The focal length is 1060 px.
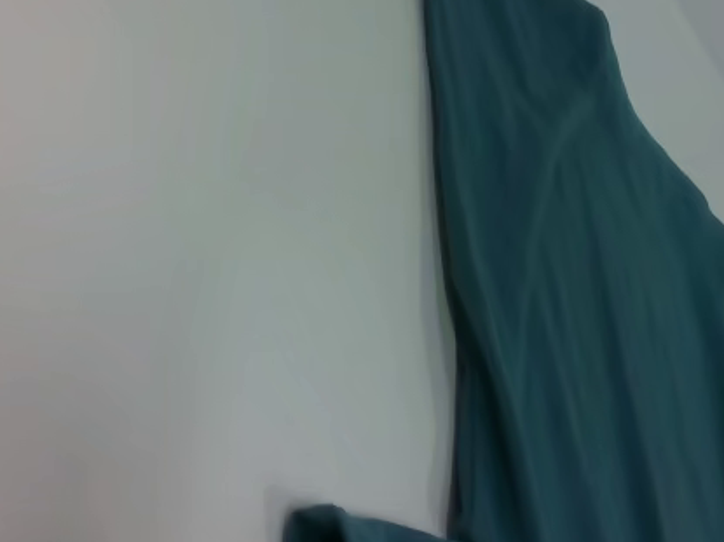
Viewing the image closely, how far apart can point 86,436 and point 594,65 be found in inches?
18.24

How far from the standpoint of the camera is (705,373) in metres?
0.620

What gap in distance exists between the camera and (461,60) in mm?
450

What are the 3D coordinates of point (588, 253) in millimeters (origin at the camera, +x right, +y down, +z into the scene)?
(111, -9, 521)

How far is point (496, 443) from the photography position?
32.5 centimetres

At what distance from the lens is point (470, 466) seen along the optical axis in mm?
312

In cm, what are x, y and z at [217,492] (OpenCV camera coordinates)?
(-3.1, 4.7, 22.7)

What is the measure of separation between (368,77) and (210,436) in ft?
0.602

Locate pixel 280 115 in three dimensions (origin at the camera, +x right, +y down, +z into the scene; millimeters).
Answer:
(-24, -46, 311)

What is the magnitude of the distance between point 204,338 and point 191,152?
5.1cm

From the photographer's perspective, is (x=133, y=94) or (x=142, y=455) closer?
(x=142, y=455)

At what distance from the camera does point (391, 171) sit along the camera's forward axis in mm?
364

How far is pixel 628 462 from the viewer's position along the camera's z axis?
0.452 m

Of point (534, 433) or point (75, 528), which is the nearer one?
point (75, 528)

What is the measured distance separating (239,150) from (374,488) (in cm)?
9.7

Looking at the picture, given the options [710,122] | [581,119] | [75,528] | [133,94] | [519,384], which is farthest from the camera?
[710,122]

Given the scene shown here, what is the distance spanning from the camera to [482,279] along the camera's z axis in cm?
36.2

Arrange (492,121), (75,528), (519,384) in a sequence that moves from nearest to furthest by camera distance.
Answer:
(75,528)
(519,384)
(492,121)

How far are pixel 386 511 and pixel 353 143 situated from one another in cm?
12.3

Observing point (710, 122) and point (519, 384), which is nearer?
point (519, 384)

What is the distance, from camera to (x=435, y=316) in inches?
13.81

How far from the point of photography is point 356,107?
36.0 centimetres

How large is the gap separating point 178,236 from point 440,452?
0.115 m
